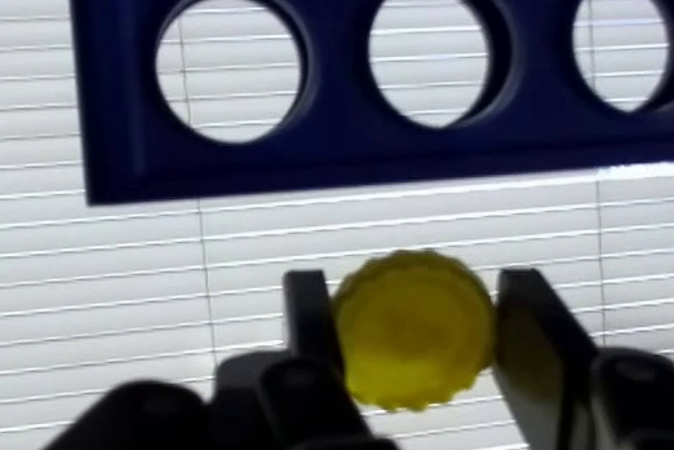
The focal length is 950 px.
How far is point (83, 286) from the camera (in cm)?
68.0
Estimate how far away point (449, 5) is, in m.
0.717
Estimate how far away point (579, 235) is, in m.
0.748
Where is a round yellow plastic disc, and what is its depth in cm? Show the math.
Pixel: (411, 303)
Edges: (401, 251), (430, 403)
Apparent span = sqrt((430 - 401)^2 + (403 - 251)^2) = 155 px
Physical span ≈ 2.8 cm
Depth = focal length * physical span / apparent span = 950 * 2.8 / 155 = 17.2 cm
